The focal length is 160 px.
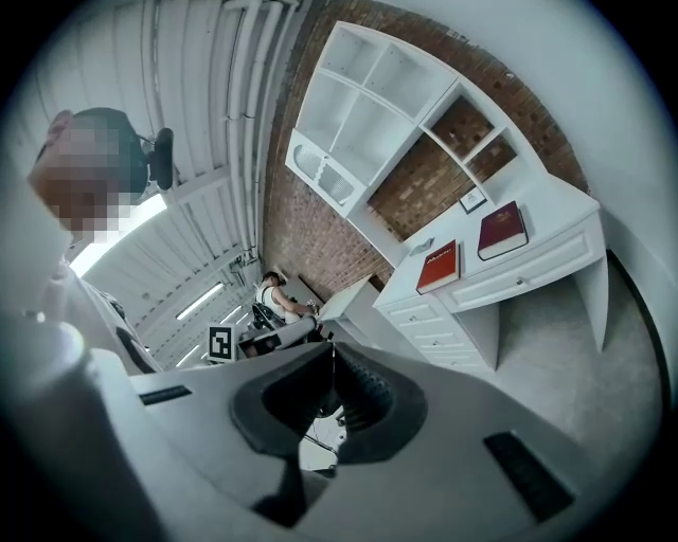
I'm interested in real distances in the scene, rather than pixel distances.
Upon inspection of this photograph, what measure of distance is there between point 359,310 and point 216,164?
2330 mm

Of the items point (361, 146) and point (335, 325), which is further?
point (335, 325)

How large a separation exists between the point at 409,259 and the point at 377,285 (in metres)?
0.79

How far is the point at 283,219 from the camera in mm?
2185

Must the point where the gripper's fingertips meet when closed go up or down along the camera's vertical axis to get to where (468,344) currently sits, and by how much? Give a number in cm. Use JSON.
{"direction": "down", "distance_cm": 31.9}

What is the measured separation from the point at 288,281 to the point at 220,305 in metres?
3.15

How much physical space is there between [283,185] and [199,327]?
5.13 metres

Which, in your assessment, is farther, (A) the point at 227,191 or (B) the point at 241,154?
(A) the point at 227,191

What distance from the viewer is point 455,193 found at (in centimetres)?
81.4

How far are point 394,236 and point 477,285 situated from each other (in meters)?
0.91

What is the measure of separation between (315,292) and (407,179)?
8.343ft

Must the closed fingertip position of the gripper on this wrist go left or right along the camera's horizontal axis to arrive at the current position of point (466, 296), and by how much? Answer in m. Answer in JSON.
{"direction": "right", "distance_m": 0.485}

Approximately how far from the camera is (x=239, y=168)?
1.47 metres

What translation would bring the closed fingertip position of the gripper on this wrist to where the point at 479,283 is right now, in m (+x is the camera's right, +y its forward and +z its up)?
(0.481, 0.327, 0.003)

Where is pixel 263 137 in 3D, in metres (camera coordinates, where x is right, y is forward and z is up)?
(-0.762, 1.292, 1.351)

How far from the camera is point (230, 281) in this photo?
3.98 metres

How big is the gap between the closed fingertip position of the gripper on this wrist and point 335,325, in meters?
1.98

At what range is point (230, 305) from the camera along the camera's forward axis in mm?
4557

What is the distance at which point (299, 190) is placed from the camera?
5.358 ft

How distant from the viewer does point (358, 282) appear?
1892 mm

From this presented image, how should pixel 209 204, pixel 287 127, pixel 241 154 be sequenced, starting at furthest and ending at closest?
pixel 209 204 > pixel 241 154 > pixel 287 127

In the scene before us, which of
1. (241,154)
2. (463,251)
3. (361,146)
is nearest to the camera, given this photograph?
(463,251)

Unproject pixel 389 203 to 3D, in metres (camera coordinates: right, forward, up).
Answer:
(0.394, 1.142, 0.492)

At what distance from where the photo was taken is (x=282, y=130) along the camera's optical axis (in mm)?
1244

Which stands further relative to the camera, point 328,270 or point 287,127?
point 328,270

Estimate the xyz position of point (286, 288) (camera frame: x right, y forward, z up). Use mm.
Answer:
(-933, 2855, -370)

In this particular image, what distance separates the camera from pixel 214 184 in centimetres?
144.9
